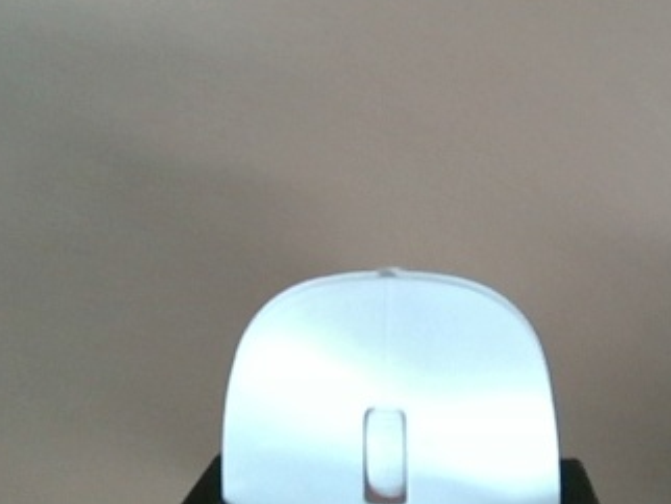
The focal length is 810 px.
Operator: Can you tell how far the spot at (63, 30) is from the camera?
Robot: 30.1 cm
Operator: how far away is the spot at (557, 192) from the camera in this shot
Robot: 27.7 cm
Operator: Which is nearer to us in this shot, the spot at (132, 121) or the spot at (542, 359)?
Robot: The spot at (542, 359)
Operator: Need to know the nearer one: the spot at (653, 455) or the spot at (236, 367).
Robot: The spot at (236, 367)
